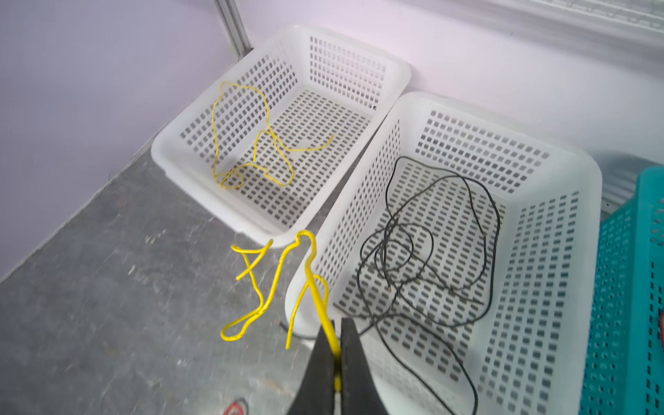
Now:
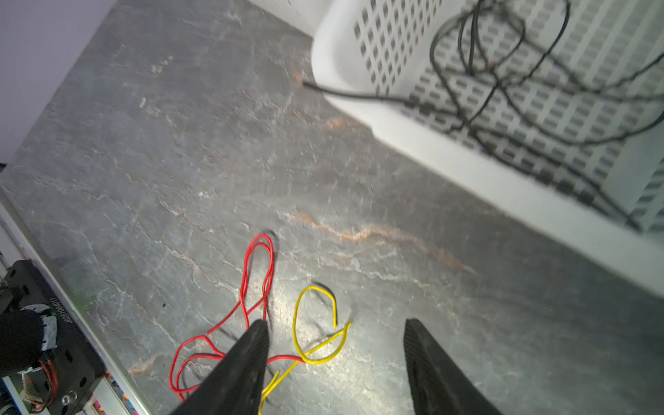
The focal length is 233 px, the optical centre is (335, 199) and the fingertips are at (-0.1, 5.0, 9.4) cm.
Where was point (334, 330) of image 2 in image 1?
out of view
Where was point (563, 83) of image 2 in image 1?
[437, 282]
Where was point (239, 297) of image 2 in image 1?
out of view
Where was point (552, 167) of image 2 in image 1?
[437, 341]
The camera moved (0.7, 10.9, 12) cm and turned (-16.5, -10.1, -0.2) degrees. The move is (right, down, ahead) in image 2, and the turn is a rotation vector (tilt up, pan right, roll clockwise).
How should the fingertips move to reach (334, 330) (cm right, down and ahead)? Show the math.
Match in image 1: out of view, so can't triangulate
Estimated depth ≈ 21.6 cm
Right of the camera ≈ -0.1 cm
Down from the camera ≈ 11.4 cm
Offset = (right, down, depth) − fingertips = (-0.1, 11.4, 21.6) − (-0.1, 5.0, 9.4) = (0.0, 6.4, 12.2) cm
Between the fingers? no
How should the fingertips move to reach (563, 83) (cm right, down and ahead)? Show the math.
Match in image 1: (437, 282)
Lens distortion: small, but non-square pixels can throw off triangulation
Estimated depth ≈ 19.9 cm
Right of the camera ≈ 19.5 cm
Down from the camera ≈ -9.3 cm
Offset = (right, down, depth) − fingertips = (19.5, -9.3, 19.9) − (-0.1, 5.0, 9.4) = (19.6, -14.3, 10.5) cm
Between the fingers? no
